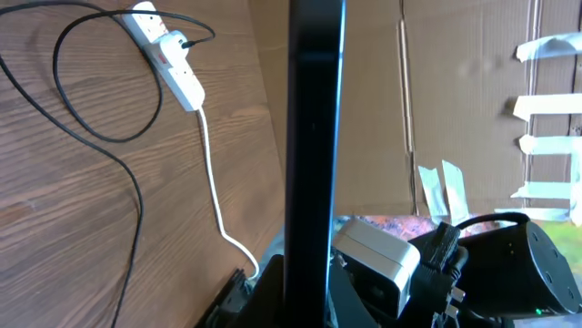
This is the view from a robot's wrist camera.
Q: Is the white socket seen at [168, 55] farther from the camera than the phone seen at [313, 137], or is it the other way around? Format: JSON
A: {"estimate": "white socket"}
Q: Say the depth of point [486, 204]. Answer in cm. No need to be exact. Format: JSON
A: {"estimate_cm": 92}
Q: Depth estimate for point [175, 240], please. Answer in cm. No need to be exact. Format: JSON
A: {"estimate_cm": 56}
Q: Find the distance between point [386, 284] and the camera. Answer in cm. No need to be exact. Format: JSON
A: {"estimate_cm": 14}
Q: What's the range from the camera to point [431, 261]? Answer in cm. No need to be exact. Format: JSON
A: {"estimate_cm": 15}
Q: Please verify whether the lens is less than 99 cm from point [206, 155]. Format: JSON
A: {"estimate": true}
